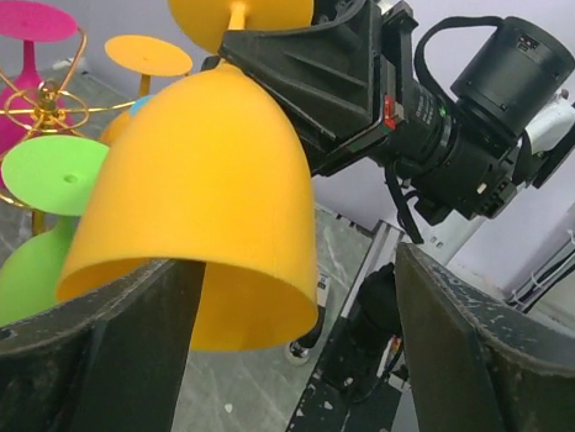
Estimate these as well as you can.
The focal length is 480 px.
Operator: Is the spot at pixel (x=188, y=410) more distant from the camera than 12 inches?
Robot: Yes.
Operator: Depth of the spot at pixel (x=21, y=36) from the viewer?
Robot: 15.6 inches.
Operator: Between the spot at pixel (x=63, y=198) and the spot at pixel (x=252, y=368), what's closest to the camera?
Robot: The spot at pixel (x=63, y=198).
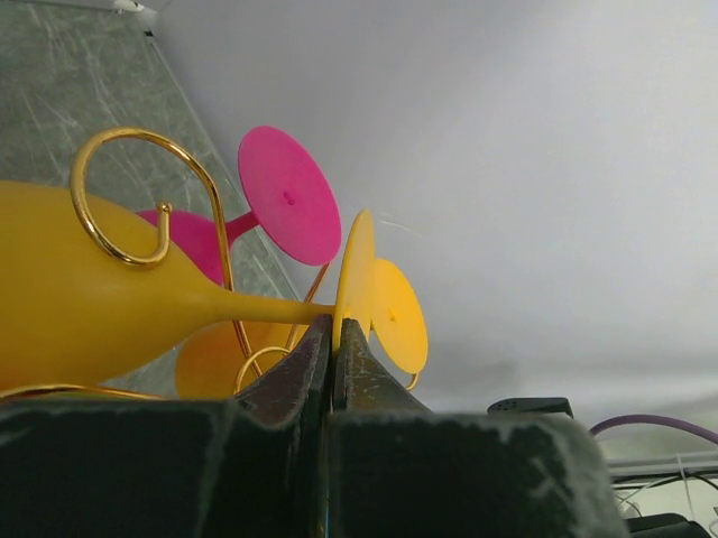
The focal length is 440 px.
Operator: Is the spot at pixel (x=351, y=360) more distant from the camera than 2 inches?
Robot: Yes.
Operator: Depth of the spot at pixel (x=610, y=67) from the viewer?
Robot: 21.9 inches.
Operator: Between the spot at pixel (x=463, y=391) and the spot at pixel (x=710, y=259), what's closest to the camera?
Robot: The spot at pixel (x=710, y=259).
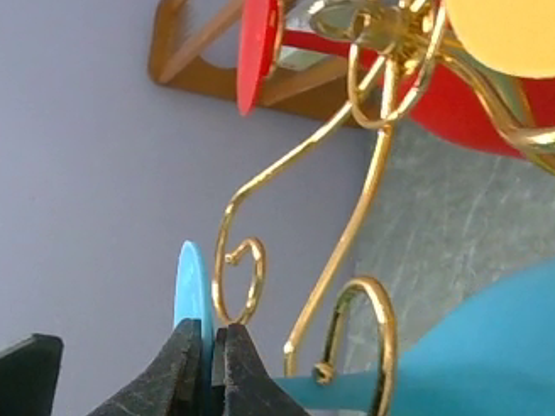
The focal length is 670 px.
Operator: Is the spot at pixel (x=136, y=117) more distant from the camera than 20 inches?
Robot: Yes.
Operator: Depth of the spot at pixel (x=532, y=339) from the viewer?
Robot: 6.4 inches.
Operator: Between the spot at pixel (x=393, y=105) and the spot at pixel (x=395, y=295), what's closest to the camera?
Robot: The spot at pixel (x=393, y=105).
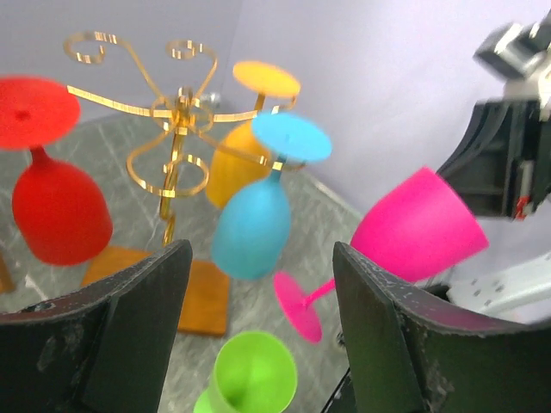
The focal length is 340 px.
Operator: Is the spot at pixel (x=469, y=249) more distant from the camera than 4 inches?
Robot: Yes.
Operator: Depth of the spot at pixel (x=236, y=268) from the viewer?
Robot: 14.2 inches.
